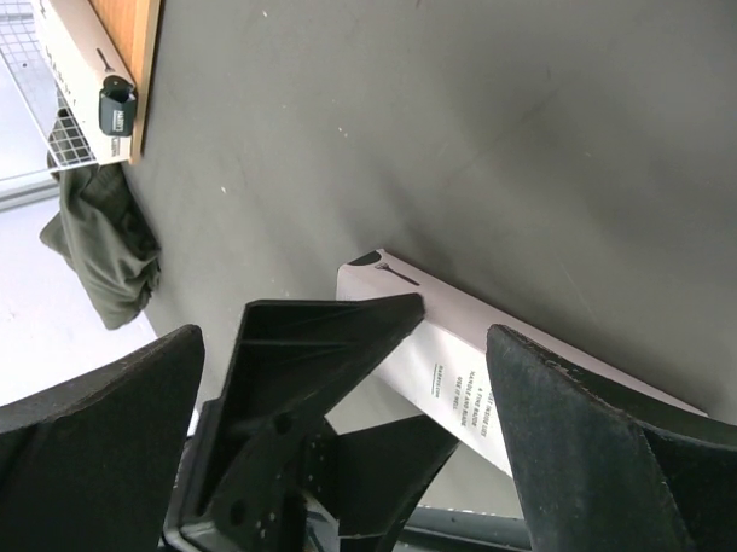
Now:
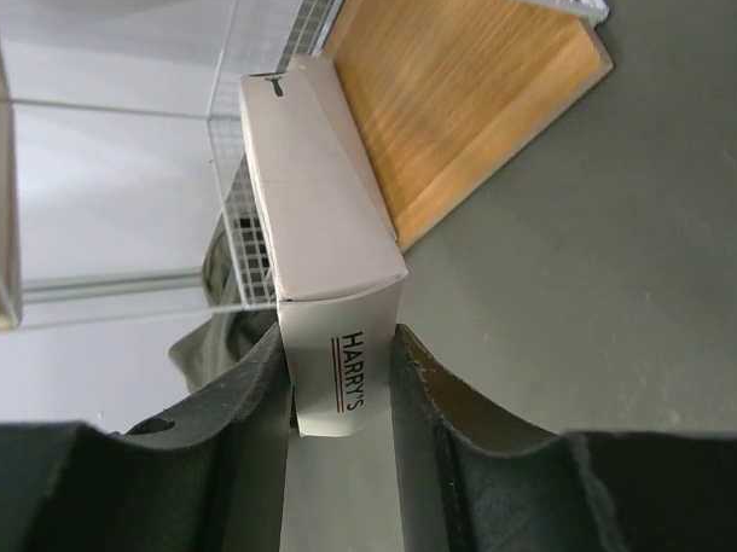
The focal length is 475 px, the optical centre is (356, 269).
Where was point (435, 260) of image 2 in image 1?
[164, 93]
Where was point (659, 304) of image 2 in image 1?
[232, 75]
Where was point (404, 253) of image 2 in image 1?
[151, 96]
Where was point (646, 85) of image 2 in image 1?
out of view
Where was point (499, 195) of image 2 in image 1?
[169, 33]
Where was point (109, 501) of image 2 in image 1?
on the gripper
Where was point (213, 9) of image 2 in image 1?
out of view
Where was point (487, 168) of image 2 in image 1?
[149, 14]
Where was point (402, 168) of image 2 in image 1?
[120, 29]
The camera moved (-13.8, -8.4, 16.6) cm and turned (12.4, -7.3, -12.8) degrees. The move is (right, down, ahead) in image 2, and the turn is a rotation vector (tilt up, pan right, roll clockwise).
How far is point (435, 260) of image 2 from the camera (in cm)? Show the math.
Match in image 1: (164, 93)
Lens distortion: small
Corrected for the turn = (164, 93) rotated by (-12.4, 7.3, 12.8) degrees = (268, 179)
Parallax in x = 268 - 435 = -167 px
Pixels from centre = 268 - 356 = -88 px
Depth = (focal length * move right - pixels from centre * move ahead) / parallax = (475 * (-13.8) - (-88) * 16.6) / (-167) = (-6555 - (-1460.8)) / (-167) = -5094.2 / (-167) = 30.5 cm
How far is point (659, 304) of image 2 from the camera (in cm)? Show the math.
Match in image 1: (232, 75)
Lens distortion: small
Corrected for the turn = (232, 75) rotated by (-12.4, 7.3, 12.8) degrees = (331, 175)
Parallax in x = 331 - 659 = -328 px
Pixels from centre = 331 - 356 = -25 px
Depth = (focal length * move right - pixels from centre * move ahead) / parallax = (475 * (-13.8) - (-25) * 16.6) / (-328) = (-6555 - (-415)) / (-328) = -6140 / (-328) = 18.7 cm
